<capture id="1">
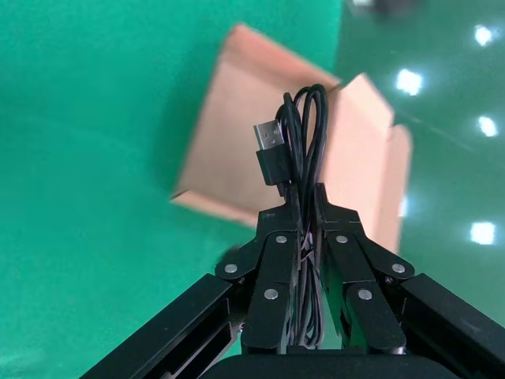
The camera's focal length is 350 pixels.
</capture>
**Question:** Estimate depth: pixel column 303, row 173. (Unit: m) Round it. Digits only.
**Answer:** 0.15

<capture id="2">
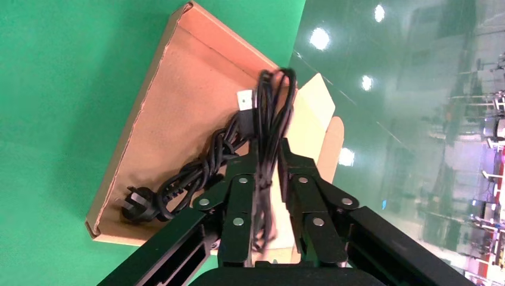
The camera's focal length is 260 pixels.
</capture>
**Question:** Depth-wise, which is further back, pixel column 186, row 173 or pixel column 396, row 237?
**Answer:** pixel column 186, row 173

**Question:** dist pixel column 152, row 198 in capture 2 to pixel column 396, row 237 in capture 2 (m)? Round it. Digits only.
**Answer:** 0.22

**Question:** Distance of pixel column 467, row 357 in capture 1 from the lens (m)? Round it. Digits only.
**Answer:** 0.07

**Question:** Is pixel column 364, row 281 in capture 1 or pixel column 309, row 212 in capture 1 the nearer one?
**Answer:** pixel column 364, row 281 in capture 1

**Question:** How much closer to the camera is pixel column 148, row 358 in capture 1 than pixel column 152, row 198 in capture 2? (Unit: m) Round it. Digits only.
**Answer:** 0.17

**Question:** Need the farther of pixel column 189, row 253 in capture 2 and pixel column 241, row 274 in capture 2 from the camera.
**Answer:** pixel column 189, row 253 in capture 2

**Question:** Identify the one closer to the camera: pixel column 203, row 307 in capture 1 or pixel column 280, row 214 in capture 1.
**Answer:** pixel column 203, row 307 in capture 1

